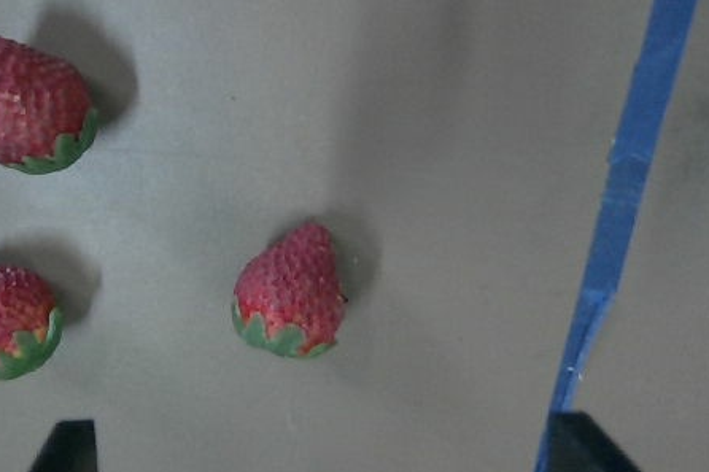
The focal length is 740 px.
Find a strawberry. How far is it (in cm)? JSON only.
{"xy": [30, 116], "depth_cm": 17.9}
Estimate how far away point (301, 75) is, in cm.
19.5
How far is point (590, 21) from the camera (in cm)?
18.1
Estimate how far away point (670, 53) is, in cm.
18.1
